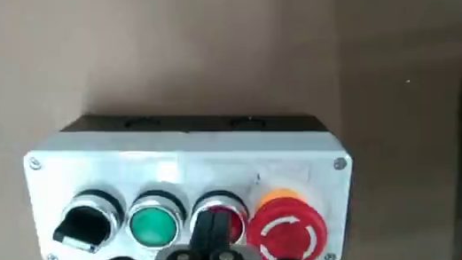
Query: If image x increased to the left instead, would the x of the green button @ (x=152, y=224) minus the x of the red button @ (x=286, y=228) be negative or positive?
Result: Positive
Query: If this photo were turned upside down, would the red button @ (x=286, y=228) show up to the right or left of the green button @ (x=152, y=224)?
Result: Left
